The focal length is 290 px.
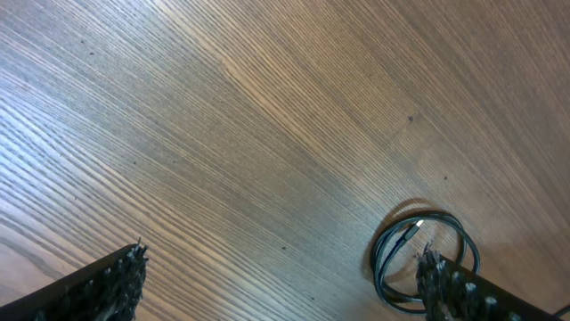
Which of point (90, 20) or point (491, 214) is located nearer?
point (90, 20)

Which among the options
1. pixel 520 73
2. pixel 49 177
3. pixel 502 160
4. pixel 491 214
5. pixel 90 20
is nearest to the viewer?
pixel 90 20

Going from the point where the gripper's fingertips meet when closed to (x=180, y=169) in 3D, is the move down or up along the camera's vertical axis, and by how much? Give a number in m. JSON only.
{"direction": "up", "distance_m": 0.026}

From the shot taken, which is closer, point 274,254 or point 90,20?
point 90,20

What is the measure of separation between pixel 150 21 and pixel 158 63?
0.030 meters

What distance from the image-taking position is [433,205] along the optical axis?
0.317 m

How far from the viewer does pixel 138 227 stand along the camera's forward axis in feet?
0.863

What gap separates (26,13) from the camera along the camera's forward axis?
200 mm

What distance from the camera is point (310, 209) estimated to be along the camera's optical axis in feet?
0.950

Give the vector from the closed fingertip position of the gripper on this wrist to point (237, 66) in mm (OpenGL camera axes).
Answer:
(-38, 111, -141)

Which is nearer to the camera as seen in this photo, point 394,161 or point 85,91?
point 85,91

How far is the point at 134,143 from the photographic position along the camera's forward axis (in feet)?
0.786

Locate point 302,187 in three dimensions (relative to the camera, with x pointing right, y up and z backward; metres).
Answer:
(0.016, -0.025, -0.281)

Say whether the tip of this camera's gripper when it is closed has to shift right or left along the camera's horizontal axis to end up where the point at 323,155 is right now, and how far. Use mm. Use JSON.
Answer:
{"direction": "right", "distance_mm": 37}

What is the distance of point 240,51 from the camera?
0.765 ft

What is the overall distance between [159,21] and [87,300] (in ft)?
0.684

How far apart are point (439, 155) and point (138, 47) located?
0.295 meters

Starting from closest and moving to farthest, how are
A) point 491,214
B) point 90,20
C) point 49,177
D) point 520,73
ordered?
1. point 90,20
2. point 49,177
3. point 520,73
4. point 491,214

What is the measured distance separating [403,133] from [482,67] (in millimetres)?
99

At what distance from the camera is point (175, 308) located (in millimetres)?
298

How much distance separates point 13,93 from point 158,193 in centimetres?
12.7

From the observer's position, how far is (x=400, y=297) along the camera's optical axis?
347 millimetres

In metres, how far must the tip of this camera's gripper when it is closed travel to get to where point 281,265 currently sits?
0.222

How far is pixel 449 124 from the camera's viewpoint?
0.289 metres

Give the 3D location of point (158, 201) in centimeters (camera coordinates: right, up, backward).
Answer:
(-11.5, -3.6, -25.9)

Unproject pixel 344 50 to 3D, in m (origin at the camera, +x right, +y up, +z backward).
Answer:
(0.051, 0.096, -0.248)

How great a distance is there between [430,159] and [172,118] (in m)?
0.253
